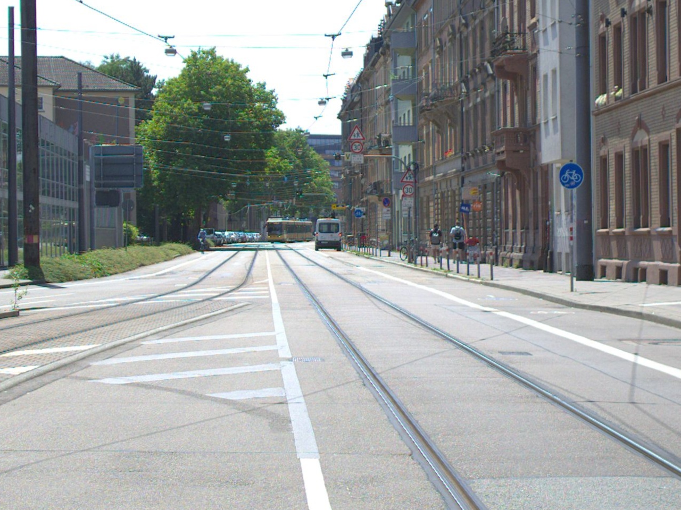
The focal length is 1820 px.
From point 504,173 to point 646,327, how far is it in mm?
40994

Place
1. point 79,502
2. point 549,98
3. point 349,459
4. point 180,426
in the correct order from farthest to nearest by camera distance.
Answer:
point 549,98, point 180,426, point 349,459, point 79,502

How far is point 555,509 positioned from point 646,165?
120 ft

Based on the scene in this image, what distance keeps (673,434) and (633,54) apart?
3531 cm

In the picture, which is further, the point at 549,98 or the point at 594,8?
the point at 549,98

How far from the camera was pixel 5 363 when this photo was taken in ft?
67.8

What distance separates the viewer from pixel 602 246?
48047mm

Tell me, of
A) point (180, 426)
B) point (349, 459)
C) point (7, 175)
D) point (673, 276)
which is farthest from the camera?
point (7, 175)

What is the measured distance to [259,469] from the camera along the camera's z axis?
11573 mm

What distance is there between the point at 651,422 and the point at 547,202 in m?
49.0

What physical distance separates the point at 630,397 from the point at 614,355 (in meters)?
5.50

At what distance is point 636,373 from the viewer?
19.2 meters

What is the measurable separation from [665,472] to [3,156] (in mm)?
60764

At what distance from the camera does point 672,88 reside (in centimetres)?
4194

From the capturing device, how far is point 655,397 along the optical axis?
1655 cm

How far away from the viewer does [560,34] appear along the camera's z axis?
55515mm

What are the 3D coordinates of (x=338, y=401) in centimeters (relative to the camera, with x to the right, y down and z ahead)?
(-2, 128, 1601)

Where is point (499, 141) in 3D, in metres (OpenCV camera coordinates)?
(6.69, -4.78, 76.77)

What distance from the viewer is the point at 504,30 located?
241ft

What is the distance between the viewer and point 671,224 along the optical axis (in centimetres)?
4296

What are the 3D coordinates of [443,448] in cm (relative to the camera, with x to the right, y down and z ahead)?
(72, 134, 1268)

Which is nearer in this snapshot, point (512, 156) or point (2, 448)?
point (2, 448)

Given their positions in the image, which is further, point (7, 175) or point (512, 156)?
point (7, 175)
